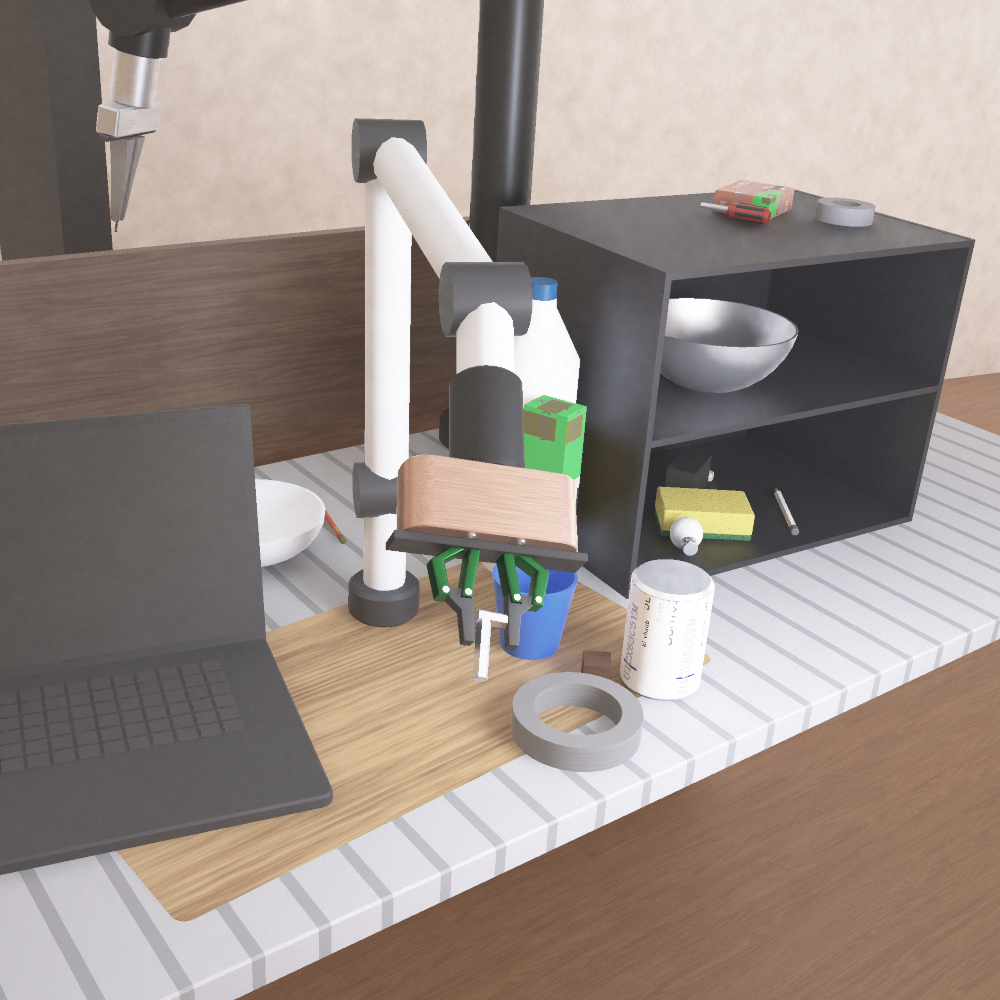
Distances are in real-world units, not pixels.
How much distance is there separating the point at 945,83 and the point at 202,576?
12.907 ft

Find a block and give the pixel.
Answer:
(689,470)

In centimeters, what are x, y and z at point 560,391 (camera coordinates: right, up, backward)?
(6.0, 10.8, -121.7)

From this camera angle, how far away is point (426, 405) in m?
1.748

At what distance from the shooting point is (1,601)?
1.041 meters

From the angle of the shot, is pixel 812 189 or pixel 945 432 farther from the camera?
pixel 812 189

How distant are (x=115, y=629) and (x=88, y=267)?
1.630 feet

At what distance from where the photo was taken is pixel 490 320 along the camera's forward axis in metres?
0.862

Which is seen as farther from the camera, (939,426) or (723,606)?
(939,426)

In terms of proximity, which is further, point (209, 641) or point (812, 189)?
point (812, 189)

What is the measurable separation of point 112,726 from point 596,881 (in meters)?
1.346

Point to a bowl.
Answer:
[723, 330]

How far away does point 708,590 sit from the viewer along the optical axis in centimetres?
107.5

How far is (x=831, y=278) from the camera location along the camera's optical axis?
1525 mm

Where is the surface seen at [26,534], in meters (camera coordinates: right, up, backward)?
(-0.401, -0.029, -1.037)

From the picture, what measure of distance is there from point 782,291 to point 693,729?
0.736m

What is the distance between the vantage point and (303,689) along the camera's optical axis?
1.089 meters

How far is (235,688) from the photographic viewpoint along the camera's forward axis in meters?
1.064

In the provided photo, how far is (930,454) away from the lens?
5.572ft
